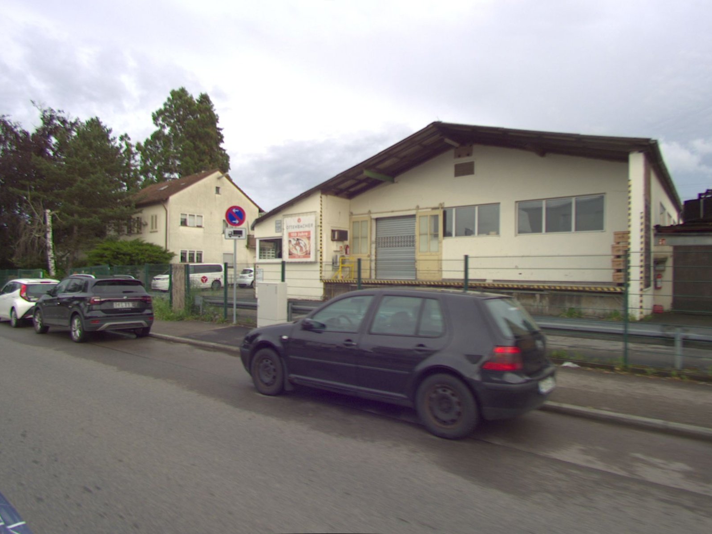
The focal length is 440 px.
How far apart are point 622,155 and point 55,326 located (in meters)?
17.4

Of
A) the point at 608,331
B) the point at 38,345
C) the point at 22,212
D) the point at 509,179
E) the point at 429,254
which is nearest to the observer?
the point at 608,331

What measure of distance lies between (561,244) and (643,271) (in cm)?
340

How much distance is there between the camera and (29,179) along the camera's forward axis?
32481mm

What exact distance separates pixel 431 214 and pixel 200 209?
22.1 meters

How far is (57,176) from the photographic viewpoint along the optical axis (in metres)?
30.1

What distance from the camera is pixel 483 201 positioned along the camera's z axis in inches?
701

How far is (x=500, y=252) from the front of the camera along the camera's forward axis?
17.4 meters

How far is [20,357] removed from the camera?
822 centimetres

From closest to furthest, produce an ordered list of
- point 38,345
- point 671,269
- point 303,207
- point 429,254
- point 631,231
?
point 38,345, point 631,231, point 671,269, point 429,254, point 303,207

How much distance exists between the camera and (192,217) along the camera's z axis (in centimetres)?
3413

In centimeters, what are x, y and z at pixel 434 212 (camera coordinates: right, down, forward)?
(331, -224, 1902)

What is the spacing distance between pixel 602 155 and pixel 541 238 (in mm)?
3252

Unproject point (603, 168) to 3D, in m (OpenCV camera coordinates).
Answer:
(8.25, -3.21, 15.33)

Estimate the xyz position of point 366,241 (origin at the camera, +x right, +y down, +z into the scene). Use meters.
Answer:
(0.50, -1.17, 21.26)

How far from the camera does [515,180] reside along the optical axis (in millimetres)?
17053

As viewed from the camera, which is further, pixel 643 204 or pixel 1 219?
pixel 1 219

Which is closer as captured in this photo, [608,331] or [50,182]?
[608,331]

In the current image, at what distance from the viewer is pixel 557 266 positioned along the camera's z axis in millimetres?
16151

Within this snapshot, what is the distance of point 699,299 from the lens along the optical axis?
1456 centimetres

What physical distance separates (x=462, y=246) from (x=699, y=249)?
24.5 feet

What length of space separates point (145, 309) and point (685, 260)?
16.4 m

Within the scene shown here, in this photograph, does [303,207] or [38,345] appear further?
[303,207]
